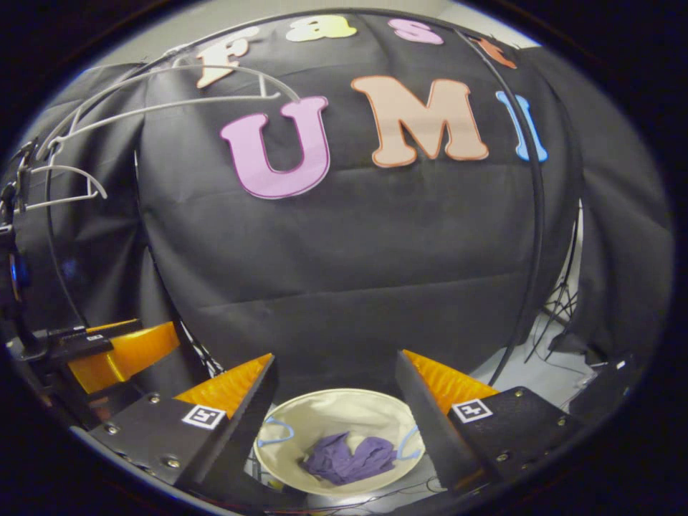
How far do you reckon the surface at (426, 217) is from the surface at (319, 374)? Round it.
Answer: 68 cm.
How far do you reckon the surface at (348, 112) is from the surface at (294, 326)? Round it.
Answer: 69 cm.
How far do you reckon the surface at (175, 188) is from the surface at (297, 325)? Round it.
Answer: 59 cm.
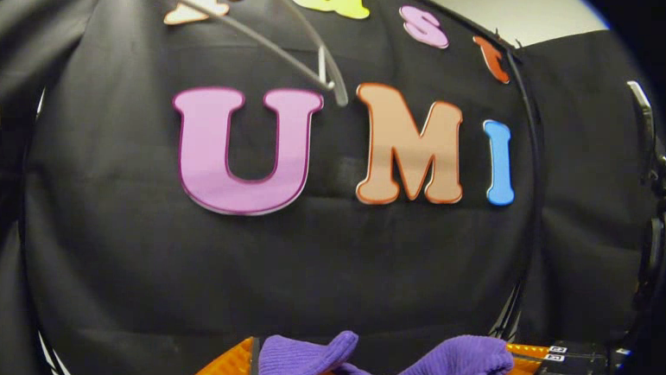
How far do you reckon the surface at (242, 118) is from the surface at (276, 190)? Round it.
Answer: 17 cm.
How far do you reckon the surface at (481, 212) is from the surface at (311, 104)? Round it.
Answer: 53 cm.
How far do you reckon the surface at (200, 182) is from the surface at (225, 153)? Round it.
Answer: 8 cm.
